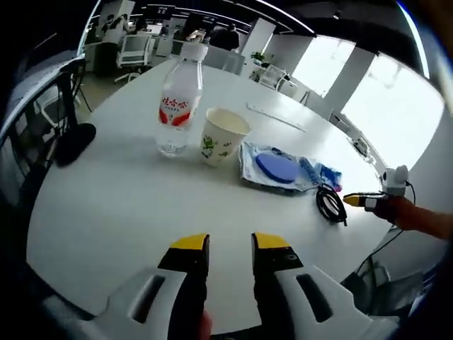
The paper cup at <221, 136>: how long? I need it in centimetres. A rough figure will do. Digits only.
9
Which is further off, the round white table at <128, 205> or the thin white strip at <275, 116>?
thin white strip
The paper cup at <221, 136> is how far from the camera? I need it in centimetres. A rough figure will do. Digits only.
21
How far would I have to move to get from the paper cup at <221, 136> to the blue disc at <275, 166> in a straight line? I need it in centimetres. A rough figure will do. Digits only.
15
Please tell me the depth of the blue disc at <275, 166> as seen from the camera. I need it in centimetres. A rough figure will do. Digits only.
30
